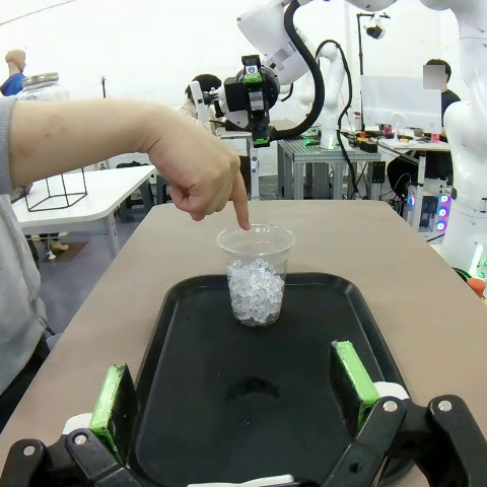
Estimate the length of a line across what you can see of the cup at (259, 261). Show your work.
Real span ≈ 12.5 cm
Edges: (253, 224), (271, 323)
Span in pixels = √((271 - 253)² + (323 - 224)²) = 101 px
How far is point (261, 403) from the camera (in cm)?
33.2
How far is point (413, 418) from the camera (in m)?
0.092
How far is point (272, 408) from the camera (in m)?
0.325
